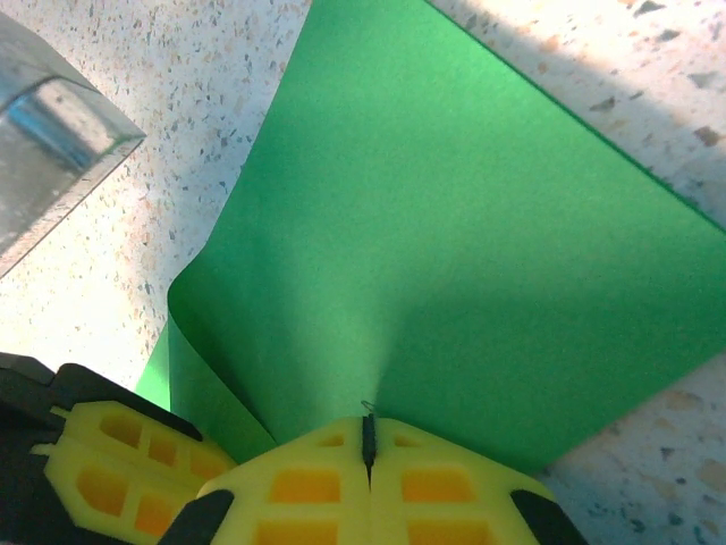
In terms of distance to the camera, between the point at (x=167, y=307) and the point at (x=253, y=300) the larger belongs to the point at (x=167, y=307).
In terms of distance to the camera, between the point at (x=159, y=270) and the point at (x=329, y=418) the larger belongs to the point at (x=159, y=270).
In terms of distance to the camera, between the point at (x=340, y=345) and the point at (x=467, y=200) the larger belongs to the point at (x=340, y=345).
From the lens, the point at (x=317, y=17) is about 100 millimetres away.
The straight-line distance between the point at (x=253, y=300) and the point at (x=467, y=200) is 66 millimetres.
